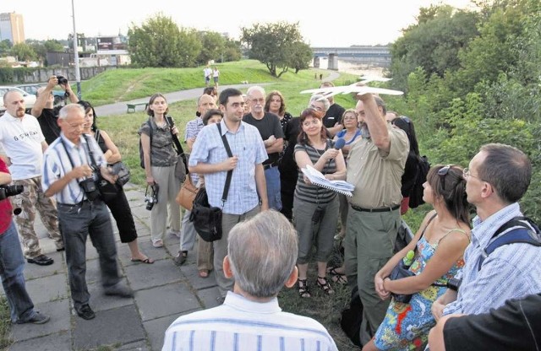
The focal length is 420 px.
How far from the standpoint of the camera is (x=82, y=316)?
3609 millimetres

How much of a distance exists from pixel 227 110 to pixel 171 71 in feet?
111

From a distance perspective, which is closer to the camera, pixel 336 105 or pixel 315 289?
pixel 315 289

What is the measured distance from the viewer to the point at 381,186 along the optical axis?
10.2 ft

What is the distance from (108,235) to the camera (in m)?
3.83

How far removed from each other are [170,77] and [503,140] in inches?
1205

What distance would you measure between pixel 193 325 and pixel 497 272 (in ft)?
3.77

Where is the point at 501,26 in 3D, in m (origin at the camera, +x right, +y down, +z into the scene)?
(7.40, -4.78, 13.48)

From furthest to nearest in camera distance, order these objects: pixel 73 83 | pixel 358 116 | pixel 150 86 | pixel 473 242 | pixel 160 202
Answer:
pixel 73 83 → pixel 150 86 → pixel 160 202 → pixel 358 116 → pixel 473 242

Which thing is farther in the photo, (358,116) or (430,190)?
(358,116)

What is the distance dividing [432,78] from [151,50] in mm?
37924

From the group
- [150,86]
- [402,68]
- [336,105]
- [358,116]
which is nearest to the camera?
[358,116]

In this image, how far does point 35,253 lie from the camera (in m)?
4.69

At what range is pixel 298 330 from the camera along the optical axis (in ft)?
4.42

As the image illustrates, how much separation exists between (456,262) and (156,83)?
102 feet

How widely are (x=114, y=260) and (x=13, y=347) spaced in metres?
1.02

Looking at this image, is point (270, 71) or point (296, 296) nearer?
point (296, 296)

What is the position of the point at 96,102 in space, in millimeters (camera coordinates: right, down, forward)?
(-9771, -4113, 23688)

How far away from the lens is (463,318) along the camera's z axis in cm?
134

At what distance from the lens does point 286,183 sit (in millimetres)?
4805

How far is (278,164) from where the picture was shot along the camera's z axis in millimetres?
4746

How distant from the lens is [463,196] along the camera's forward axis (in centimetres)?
244

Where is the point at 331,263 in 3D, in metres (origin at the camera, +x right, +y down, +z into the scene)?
(0.67, 0.97, 4.64)
